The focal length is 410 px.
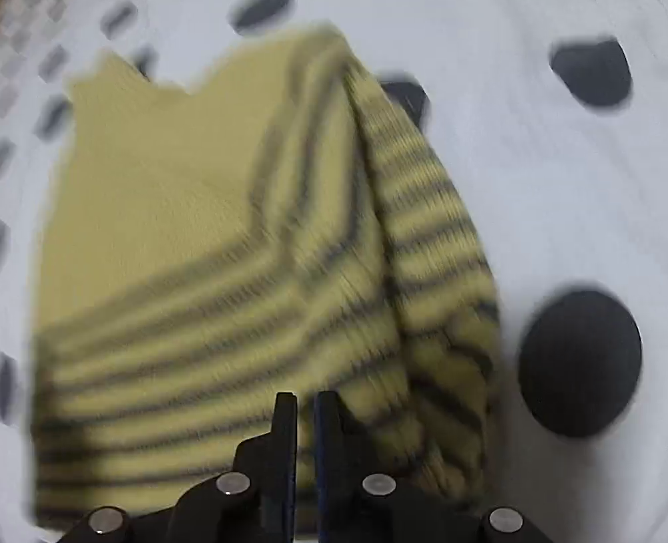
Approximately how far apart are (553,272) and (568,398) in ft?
0.18

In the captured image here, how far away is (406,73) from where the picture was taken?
0.769 ft

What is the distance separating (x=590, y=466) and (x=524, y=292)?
85mm

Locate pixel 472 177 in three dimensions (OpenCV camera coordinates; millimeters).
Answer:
(71, -48, 200)

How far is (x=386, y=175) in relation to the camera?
0.550 ft

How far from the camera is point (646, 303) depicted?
149mm

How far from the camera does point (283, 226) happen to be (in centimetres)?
16.2

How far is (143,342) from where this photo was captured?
0.18 m

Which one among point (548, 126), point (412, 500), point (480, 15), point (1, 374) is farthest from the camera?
point (1, 374)

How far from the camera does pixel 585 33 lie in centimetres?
20.4

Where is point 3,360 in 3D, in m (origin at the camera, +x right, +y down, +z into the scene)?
(-0.314, 0.080, 0.292)

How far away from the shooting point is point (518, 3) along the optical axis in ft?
0.75

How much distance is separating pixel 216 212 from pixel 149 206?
0.05 metres

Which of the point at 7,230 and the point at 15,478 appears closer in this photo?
the point at 15,478

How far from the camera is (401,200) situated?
16.3cm

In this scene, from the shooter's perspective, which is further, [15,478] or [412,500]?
[15,478]

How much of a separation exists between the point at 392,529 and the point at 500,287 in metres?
0.14

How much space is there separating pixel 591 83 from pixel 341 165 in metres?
0.17

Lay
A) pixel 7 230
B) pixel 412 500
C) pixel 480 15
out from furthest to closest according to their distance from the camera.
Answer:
pixel 7 230, pixel 480 15, pixel 412 500

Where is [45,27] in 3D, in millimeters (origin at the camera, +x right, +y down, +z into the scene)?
(-574, -521, 578)

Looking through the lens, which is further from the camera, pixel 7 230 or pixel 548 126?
pixel 7 230

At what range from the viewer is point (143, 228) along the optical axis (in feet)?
0.64
